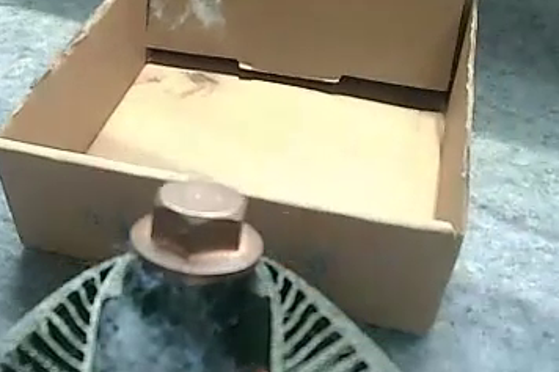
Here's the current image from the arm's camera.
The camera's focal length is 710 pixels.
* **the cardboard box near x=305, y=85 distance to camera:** 13.4 inches
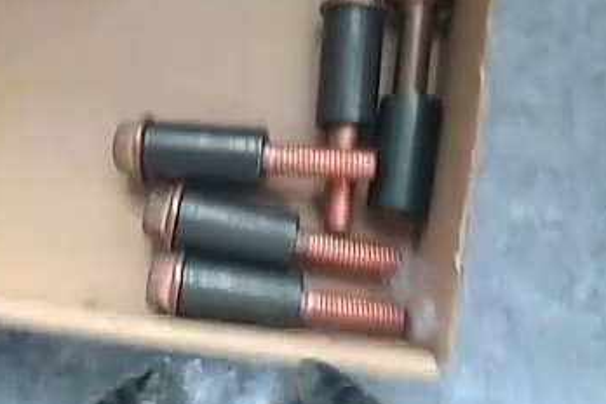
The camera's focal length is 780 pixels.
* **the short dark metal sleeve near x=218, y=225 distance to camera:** 8.6 inches
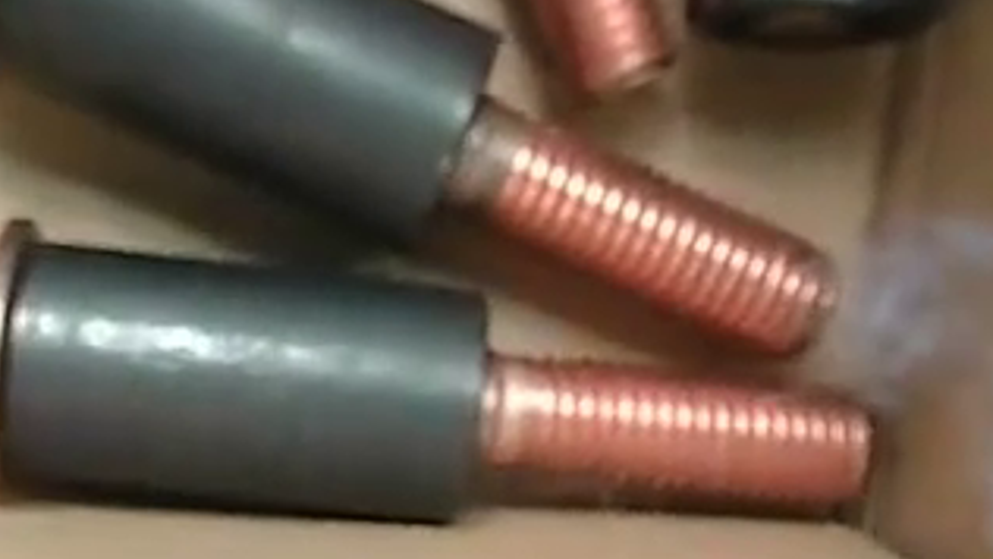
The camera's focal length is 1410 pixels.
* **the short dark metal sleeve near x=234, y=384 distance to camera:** 4.0 inches
